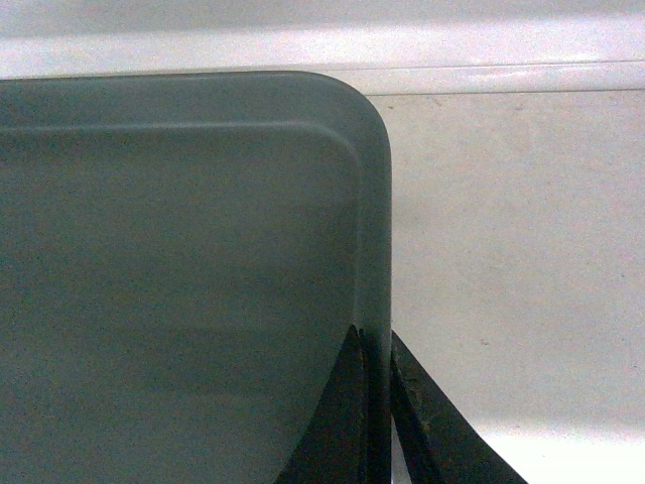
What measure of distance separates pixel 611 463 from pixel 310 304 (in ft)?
0.443

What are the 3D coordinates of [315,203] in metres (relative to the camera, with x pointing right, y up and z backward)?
(-0.004, 0.014, -0.127)

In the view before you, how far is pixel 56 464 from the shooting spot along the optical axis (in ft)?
0.317

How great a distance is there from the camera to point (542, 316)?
0.184 meters

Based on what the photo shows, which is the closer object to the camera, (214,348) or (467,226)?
(214,348)

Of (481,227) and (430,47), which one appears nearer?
(481,227)

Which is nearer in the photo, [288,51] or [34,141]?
[34,141]

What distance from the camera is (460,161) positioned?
9.48 inches

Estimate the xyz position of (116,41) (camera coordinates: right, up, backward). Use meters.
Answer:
(-0.138, 0.134, -0.260)

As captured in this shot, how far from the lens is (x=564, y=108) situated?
25.8 cm

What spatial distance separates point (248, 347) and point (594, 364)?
0.494 feet

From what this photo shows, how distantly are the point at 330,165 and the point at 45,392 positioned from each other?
0.336 feet

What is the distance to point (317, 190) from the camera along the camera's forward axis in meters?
0.129

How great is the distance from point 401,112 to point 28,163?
0.207 metres

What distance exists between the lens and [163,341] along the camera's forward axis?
0.109 metres

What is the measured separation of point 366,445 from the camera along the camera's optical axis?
6.7cm

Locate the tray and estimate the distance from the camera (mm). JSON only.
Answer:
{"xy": [182, 253], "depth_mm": 122}

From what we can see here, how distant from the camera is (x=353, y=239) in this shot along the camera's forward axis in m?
0.119
